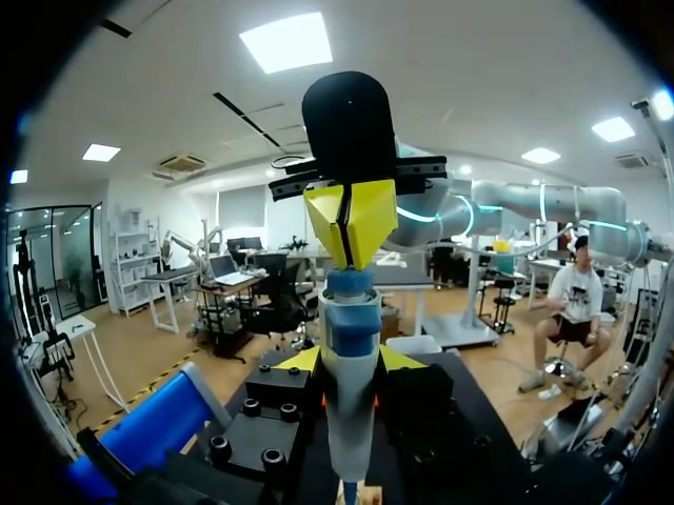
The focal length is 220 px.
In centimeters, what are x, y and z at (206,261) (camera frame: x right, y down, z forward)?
(-173.2, -2.2, 235.9)

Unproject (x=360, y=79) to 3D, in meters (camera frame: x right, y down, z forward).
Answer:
(0.009, -0.134, 0.122)

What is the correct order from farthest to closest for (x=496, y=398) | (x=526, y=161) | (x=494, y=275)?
(x=526, y=161)
(x=494, y=275)
(x=496, y=398)

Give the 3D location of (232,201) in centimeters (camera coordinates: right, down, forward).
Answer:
(-308.9, -165.1, 524.4)

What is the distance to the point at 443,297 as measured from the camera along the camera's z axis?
3.805 m

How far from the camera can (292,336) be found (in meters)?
2.424

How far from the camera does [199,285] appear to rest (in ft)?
5.879

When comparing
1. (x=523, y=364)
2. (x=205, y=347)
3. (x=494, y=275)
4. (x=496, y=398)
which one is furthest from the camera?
(x=494, y=275)

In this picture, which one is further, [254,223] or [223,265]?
[254,223]

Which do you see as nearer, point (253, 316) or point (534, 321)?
point (253, 316)

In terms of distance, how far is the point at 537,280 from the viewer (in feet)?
11.387

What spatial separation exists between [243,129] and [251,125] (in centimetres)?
17.1

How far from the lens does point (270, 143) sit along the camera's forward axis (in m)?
2.993

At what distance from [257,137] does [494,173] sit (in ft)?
15.543

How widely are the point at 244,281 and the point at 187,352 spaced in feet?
3.608

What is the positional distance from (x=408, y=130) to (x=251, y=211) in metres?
4.216

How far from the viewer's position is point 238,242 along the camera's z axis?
5.278 m

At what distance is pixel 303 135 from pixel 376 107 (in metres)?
3.322

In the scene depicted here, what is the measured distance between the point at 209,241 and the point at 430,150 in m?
3.965

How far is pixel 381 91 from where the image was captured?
4.99 inches

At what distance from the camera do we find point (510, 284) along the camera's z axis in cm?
220.9

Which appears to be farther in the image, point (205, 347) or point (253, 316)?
point (205, 347)

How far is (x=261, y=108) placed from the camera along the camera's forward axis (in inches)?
76.02
